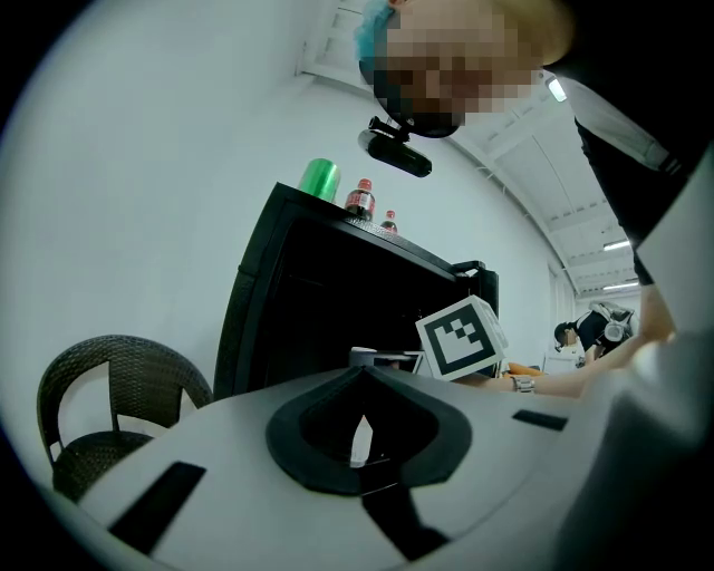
Question: In this picture, how far from the camera is the surface at [468, 178], in inches? Write numbers in words.
Answer: fifty-three inches

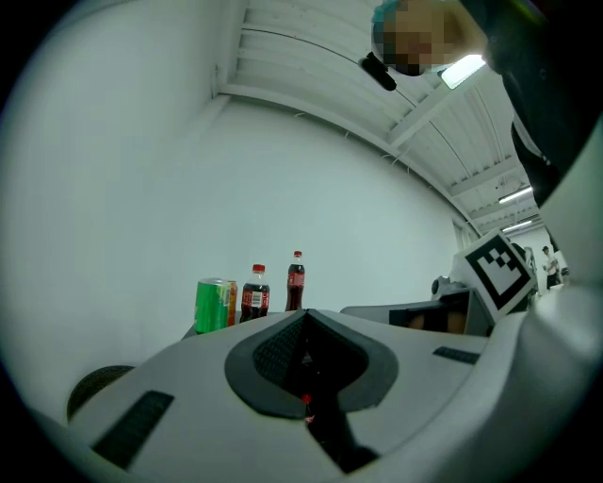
Question: In this picture, how far from the camera is the green can at [216, 305], in inches? Write numbers in words.
Answer: nine inches

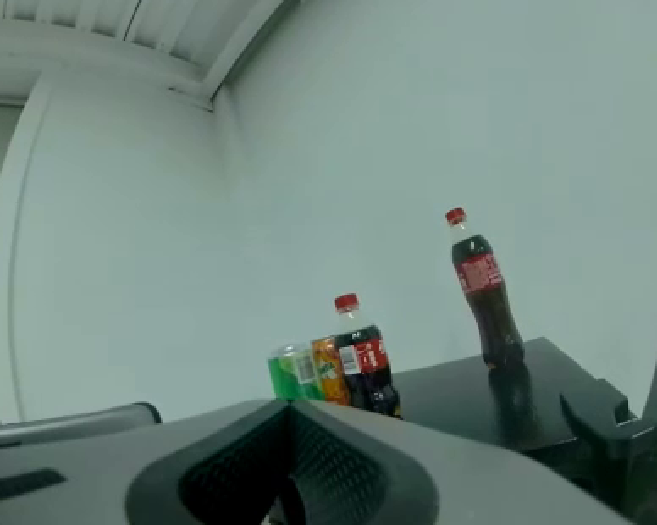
Question: In this picture, how far from the camera is the taller cola bottle at [480, 287], in inches? Write numbers in words.
Answer: thirteen inches

